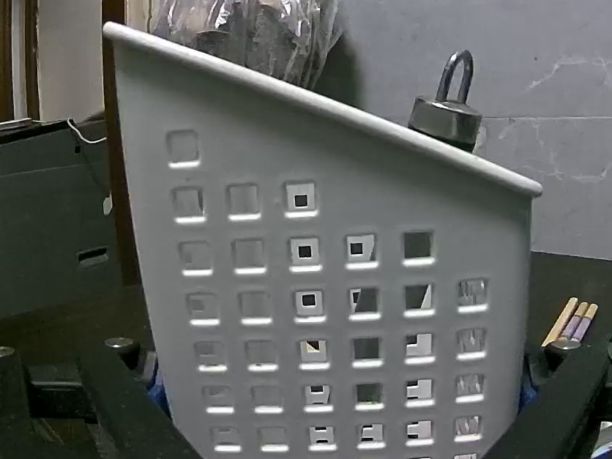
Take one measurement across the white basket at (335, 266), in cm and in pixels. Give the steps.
Physical size ≈ 7.1 cm
Edge pixels: (138, 252), (529, 244)
Size in pixels = √((529 − 138)² + (252 − 244)²) = 391 px
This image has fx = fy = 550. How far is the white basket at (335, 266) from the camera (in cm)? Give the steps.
Distance = focal length × physical size / size in pixels = 550 × 7.1 / 391 = 10.0 cm
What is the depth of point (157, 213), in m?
0.09
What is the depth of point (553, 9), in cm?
51.0
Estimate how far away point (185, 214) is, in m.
0.09
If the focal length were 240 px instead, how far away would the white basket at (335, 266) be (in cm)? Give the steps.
Distance = focal length × physical size / size in pixels = 240 × 7.1 / 391 = 4.4 cm
